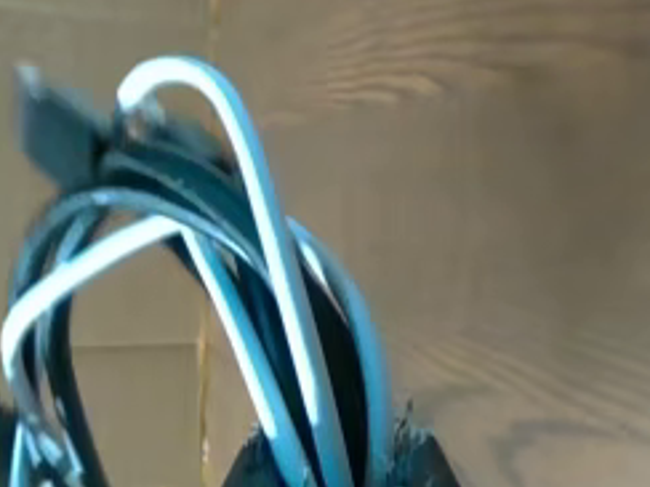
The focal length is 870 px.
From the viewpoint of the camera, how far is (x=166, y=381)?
103.8cm

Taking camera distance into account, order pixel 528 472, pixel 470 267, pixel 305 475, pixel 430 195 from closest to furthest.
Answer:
1. pixel 305 475
2. pixel 528 472
3. pixel 470 267
4. pixel 430 195

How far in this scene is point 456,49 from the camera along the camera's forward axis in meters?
0.55

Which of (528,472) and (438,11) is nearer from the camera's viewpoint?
(528,472)

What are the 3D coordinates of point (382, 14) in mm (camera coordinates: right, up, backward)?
(43, 171, -639)

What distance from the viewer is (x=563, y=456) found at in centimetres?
45.7

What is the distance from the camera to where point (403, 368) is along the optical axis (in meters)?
0.61

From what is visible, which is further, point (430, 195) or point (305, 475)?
point (430, 195)

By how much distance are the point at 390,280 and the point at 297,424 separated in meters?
0.54

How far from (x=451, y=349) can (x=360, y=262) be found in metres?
0.14

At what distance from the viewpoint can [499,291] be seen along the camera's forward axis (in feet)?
1.66

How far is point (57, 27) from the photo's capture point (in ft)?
3.13

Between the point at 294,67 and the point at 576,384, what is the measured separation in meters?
0.45

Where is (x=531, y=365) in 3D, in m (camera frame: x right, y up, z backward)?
(0.114, -0.067, -0.482)

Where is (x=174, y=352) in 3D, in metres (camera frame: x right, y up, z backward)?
(-0.179, -0.129, -1.040)

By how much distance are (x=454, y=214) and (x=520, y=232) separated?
0.07 m

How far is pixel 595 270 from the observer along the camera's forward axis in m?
0.43

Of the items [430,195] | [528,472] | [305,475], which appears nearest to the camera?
[305,475]

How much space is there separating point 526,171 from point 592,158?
0.180 ft

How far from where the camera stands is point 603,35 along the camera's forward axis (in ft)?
1.40

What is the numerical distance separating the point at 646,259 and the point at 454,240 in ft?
0.54

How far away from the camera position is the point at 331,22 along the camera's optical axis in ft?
2.38
